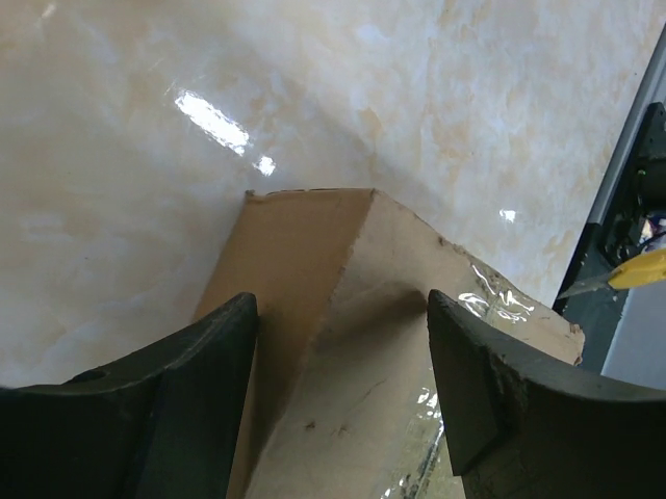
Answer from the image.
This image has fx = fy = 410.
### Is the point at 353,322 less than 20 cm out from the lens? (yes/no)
Yes

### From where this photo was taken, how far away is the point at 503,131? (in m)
I'd estimate 0.33 m.

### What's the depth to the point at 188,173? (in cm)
That's 20 cm.

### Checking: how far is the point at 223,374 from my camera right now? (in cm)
11 cm or so.

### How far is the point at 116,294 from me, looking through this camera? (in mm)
It's 184 mm away.

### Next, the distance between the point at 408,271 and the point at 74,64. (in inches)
About 6 in.

